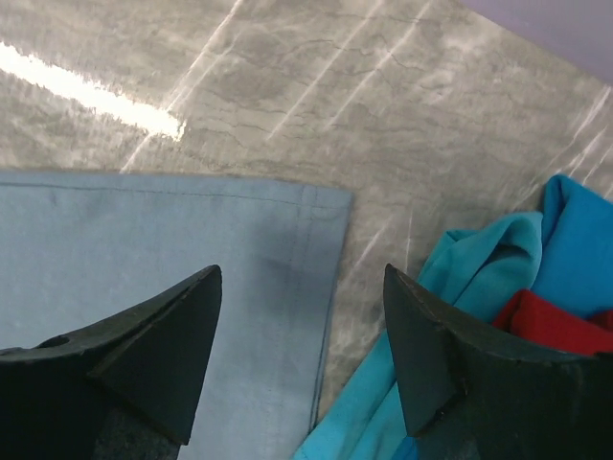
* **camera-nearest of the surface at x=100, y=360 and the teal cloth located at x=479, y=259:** The surface at x=100, y=360.
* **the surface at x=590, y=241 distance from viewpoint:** 170 millimetres.
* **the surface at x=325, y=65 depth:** 165 millimetres.
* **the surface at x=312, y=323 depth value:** 190 millimetres.
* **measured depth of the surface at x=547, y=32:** 171 millimetres.
